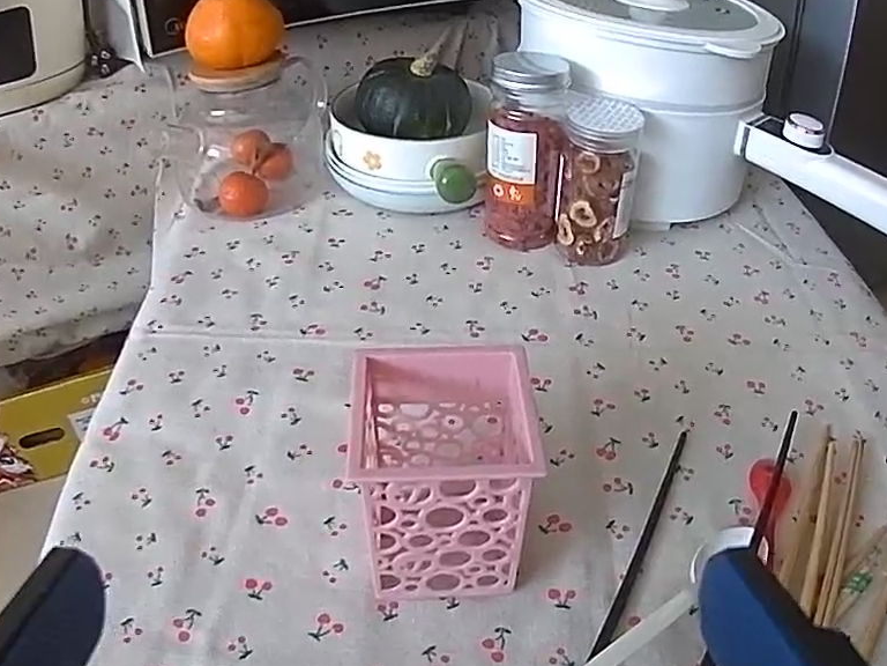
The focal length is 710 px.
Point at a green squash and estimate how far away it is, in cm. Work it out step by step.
Position in the image: (407, 98)
Edge pixels: (355, 96), (471, 96)
Apparent size = 471 − 355 = 116 px
True size ≈ 9.8 cm
Distance from the camera = focal length × true size / apparent size = 710 × 9.8 / 116 = 60.0 cm
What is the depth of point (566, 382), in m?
0.44
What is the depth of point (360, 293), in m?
0.52
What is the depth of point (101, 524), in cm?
36.5
